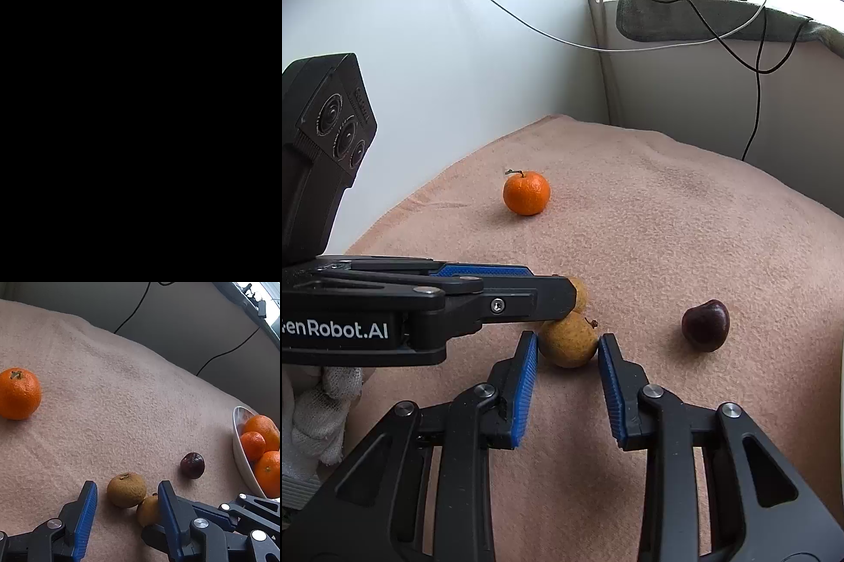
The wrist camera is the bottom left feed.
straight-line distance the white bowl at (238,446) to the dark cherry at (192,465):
8.9 centimetres
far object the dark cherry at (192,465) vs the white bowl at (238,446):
the white bowl
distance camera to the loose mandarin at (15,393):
10.3 centimetres
